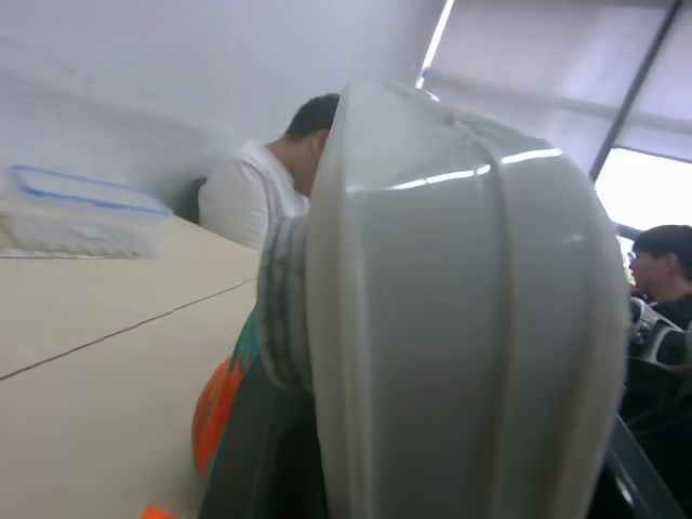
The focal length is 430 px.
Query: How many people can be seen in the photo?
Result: Two people
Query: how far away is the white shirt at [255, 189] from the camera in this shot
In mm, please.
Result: 955
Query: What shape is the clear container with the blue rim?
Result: A rectangular box
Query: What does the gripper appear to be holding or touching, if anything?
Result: It can't be told for sure, because no gripper fingers are clearly visible, though a large glossy white object is right in front of the camera.
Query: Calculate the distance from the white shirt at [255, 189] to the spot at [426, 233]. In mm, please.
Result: 935
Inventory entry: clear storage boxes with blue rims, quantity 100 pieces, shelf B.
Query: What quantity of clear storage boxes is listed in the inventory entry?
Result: The entry lists 100 pieces.
